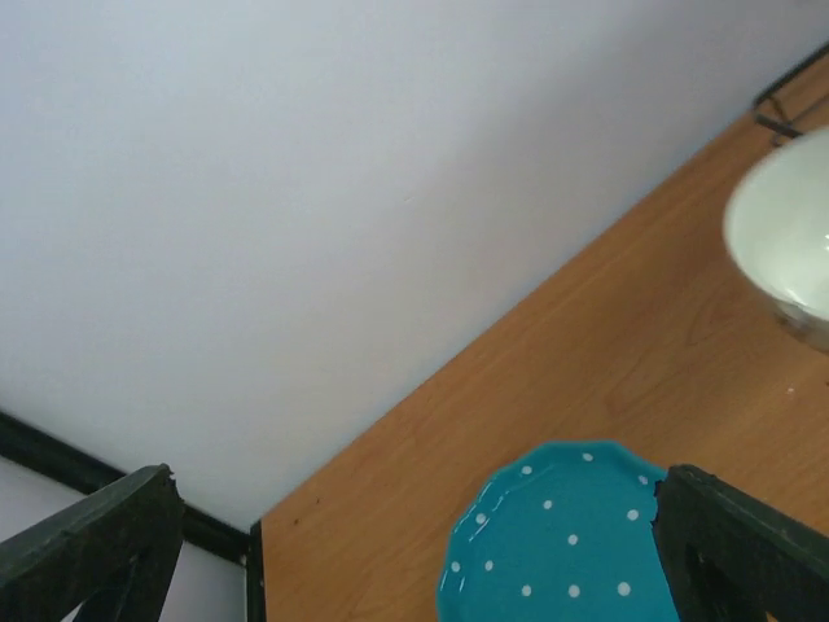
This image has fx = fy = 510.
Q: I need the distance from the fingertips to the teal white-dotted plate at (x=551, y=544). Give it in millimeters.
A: 305 millimetres
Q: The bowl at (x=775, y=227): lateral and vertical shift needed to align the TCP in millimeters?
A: 170 millimetres to the right, 9 millimetres up
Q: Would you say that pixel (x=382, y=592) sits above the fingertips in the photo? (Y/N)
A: N
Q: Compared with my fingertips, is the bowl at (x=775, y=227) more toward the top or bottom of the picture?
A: top
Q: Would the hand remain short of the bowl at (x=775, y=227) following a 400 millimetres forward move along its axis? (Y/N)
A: N
